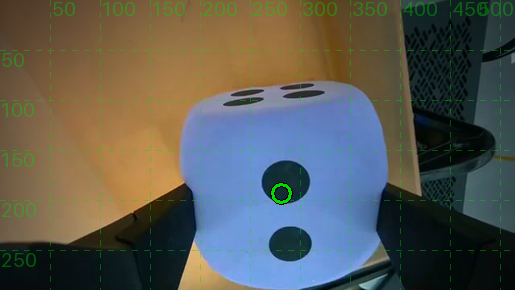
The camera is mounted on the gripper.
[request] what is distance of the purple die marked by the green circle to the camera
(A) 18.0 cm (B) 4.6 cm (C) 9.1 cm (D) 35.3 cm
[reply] (C) 9.1 cm
